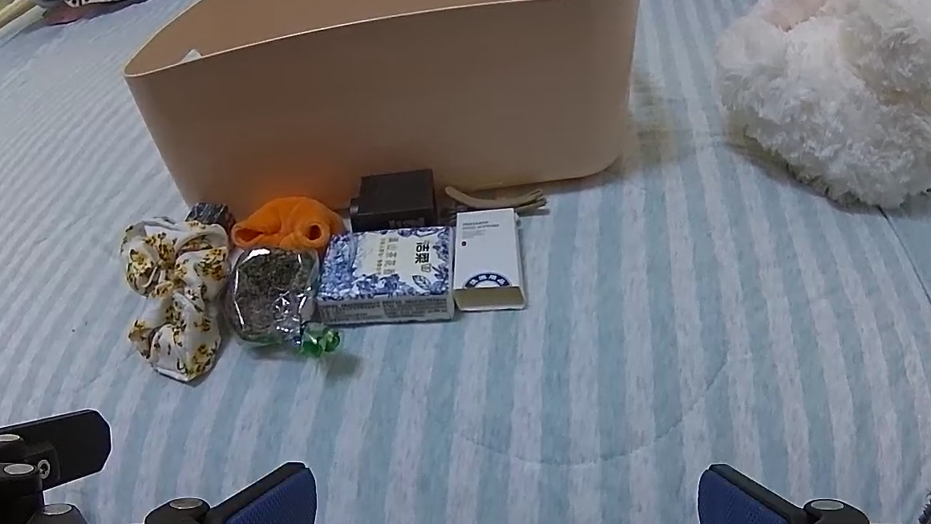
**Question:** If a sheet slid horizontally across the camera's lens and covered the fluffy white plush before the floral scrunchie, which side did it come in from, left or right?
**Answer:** right

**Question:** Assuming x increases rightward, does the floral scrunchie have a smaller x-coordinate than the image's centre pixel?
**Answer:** yes

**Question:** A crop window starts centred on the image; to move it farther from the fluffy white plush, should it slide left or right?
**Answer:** left

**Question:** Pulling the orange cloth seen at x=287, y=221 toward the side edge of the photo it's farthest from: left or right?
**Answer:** right

